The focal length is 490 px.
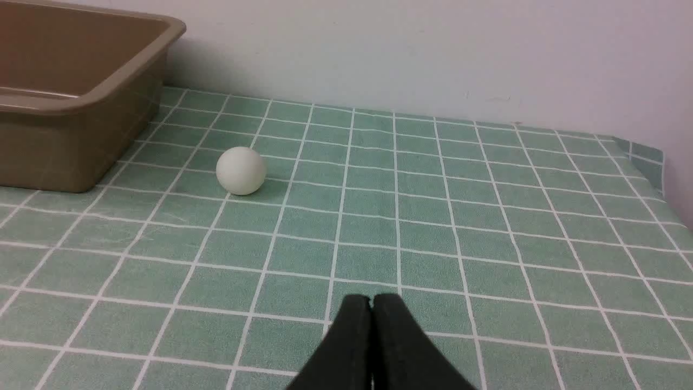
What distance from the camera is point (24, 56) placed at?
0.505m

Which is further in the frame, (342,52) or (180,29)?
(342,52)

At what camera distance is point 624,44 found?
53.9cm

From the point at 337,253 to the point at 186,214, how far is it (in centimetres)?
12.5

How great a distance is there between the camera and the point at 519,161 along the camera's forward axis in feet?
1.728

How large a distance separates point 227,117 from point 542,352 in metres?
0.391

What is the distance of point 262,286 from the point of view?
33.5cm

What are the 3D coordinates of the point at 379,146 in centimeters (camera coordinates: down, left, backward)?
(-6.1, -2.4, -52.2)

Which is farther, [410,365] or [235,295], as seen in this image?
[235,295]

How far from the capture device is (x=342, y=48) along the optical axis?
555 mm

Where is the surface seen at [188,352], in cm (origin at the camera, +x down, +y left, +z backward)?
(8.6, 9.8, -28.6)

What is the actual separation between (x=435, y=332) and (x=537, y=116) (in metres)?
0.374

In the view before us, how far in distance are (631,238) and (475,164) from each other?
15.8 cm

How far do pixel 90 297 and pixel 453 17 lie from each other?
43.5 cm

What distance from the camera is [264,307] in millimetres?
320

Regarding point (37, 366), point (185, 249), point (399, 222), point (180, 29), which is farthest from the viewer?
point (180, 29)

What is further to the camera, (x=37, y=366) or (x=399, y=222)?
(x=399, y=222)

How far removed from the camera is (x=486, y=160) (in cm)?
52.1

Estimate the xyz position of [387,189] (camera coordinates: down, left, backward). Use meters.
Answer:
(-0.013, -0.029, -0.453)

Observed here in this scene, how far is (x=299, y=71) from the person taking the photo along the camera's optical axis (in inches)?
22.60

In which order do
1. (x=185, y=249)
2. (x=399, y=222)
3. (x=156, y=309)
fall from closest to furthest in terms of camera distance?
1. (x=156, y=309)
2. (x=185, y=249)
3. (x=399, y=222)

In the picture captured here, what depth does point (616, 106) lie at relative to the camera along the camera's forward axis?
58.1 cm

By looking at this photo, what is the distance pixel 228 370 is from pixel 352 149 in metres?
0.285
